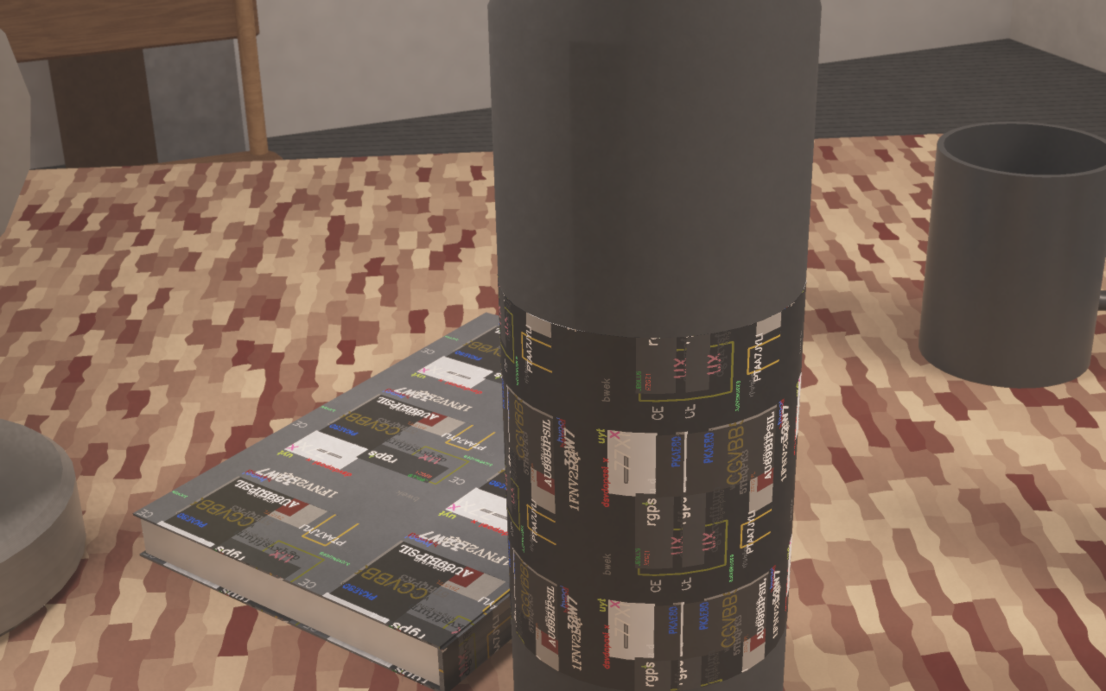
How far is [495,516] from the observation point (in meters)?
0.573

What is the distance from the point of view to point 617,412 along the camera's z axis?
1.334 ft

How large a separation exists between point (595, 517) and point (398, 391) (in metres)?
0.258

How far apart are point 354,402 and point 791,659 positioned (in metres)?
0.232

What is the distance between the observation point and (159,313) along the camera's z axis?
79.6 centimetres

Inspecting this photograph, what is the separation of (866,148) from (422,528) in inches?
22.04

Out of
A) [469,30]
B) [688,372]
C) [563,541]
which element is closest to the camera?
[688,372]

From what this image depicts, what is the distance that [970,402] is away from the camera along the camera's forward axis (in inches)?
27.12

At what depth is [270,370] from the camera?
733mm

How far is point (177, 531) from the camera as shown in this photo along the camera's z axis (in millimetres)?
568

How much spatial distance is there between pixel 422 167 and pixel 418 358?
330mm

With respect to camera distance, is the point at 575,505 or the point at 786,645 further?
the point at 786,645

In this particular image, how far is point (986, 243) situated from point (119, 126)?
10.108 feet

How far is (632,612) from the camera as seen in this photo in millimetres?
433

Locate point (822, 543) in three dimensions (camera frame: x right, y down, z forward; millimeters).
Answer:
(104, 77, 587)

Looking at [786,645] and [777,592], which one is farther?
[786,645]

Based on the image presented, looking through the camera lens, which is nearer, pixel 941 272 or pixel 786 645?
pixel 786 645

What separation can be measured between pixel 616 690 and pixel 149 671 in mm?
176

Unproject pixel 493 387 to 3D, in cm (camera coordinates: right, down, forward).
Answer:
(-2.6, 1.8, 66.9)

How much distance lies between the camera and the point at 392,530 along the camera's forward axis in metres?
0.565

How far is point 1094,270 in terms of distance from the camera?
68.7cm

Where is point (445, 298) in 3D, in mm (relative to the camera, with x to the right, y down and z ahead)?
(-57, -25, 807)

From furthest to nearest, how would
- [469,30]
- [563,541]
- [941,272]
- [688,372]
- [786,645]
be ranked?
1. [469,30]
2. [941,272]
3. [786,645]
4. [563,541]
5. [688,372]
